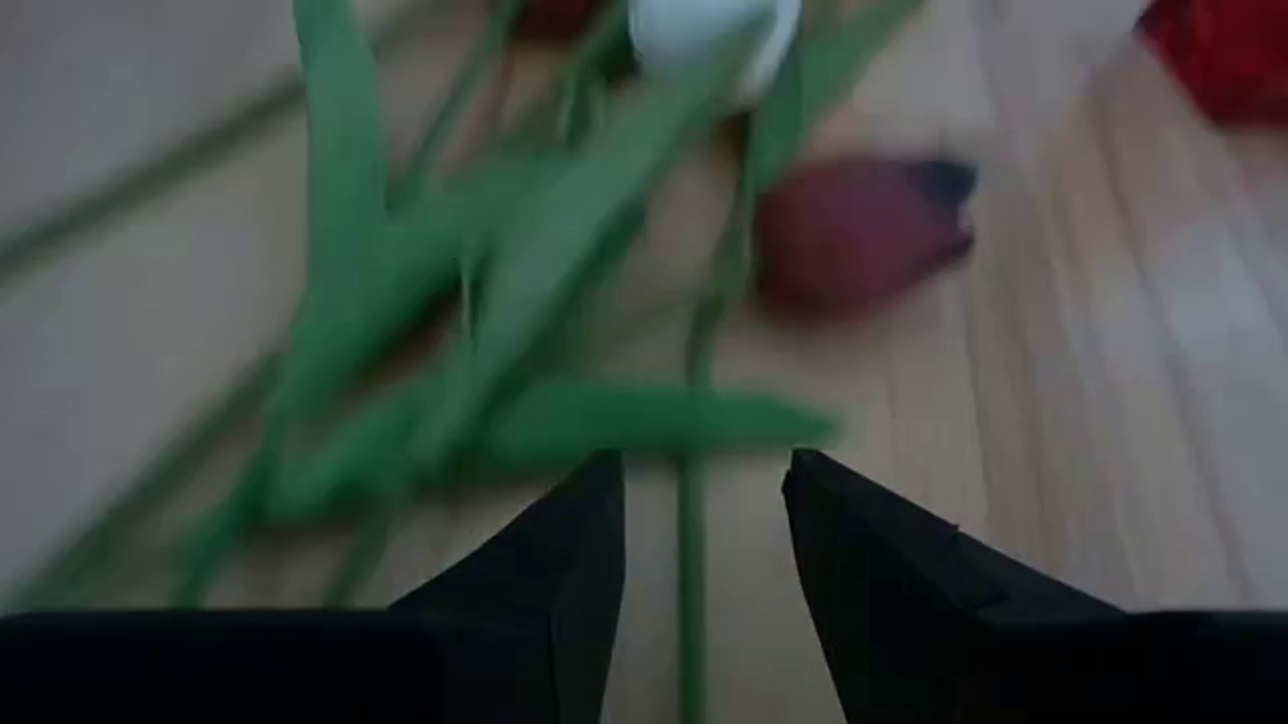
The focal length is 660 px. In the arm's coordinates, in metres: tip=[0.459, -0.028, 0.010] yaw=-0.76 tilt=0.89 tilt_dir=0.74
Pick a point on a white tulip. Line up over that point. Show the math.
White tulip: at (669, 43)
Going straight down, the gripper lands at: (698, 507)
Error right in the image ≈ -0.009 m
Error up in the image ≈ 0.089 m
Image right, in the arm's axes = (cos(yaw), sin(yaw)) = (cos(-0.76), sin(-0.76)) = (0.725, -0.689)
Image up, in the arm's axes = (-sin(yaw), cos(yaw)) = (0.689, 0.725)
Move = error right × image right + error up × image up = -0.009 × (0.725, -0.689) + 0.089 × (0.689, 0.725) = (0.055, 0.071) m
Goal = tip + move = (0.459, -0.028) + (0.055, 0.071) = (0.514, 0.043) m
Length of the move = √(0.055² + 0.071²) = 0.090 m
Lined up before the move (within 0.02 m)? 0.090 ≥ 0.02, so no
